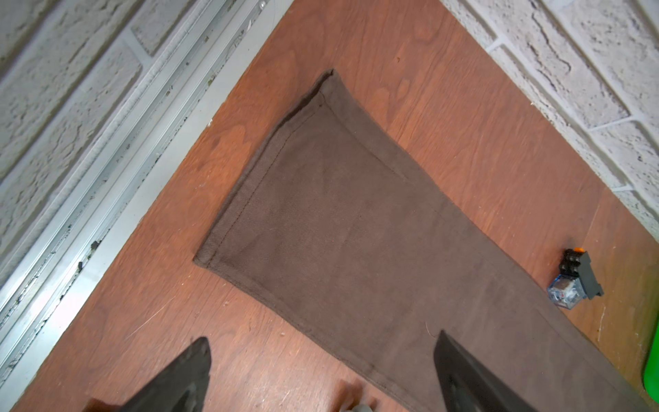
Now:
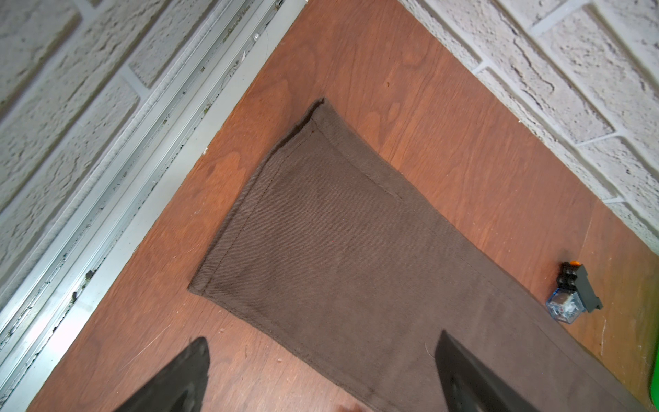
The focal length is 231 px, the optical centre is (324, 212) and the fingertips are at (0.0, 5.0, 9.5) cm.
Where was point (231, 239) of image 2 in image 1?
[236, 214]
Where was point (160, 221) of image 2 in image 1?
[164, 193]
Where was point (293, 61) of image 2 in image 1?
[301, 31]
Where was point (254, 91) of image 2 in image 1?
[260, 62]
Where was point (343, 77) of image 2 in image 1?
[352, 50]
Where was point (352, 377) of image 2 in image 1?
[353, 353]
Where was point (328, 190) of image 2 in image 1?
[334, 167]
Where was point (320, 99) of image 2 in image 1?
[329, 70]
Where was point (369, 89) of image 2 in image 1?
[378, 64]
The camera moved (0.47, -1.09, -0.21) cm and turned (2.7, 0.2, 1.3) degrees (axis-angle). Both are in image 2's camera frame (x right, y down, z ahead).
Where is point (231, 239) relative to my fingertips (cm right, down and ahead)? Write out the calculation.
Same point in image 1: (236, 214)
Lens distortion: small, but non-square pixels can throw off triangulation
Depth by eye ≈ 22.8 cm
Right of the camera ≈ -9.2 cm
Down from the camera ≈ 2.5 cm
Offset = (right, down, depth) − fingertips = (-9.2, 2.5, 22.8) − (0.0, 5.0, 9.5) = (-9.2, -2.5, 13.3) cm
Would closing now pinch that exact spot? no
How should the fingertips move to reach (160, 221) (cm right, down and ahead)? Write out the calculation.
Same point in image 1: (164, 193)
Lens distortion: small, but non-square pixels can throw off triangulation
Depth by eye ≈ 21.5 cm
Right of the camera = (x − centre x) × depth ÷ focal length = (160 − 324) × 21.5 ÷ 231 = -15.3 cm
Down from the camera = (y − centre y) × depth ÷ focal length = (221 − 212) × 21.5 ÷ 231 = 0.8 cm
Offset = (right, down, depth) − fingertips = (-15.3, 0.8, 21.5) − (0.0, 5.0, 9.5) = (-15.3, -4.2, 12.0) cm
Would closing now pinch that exact spot? no
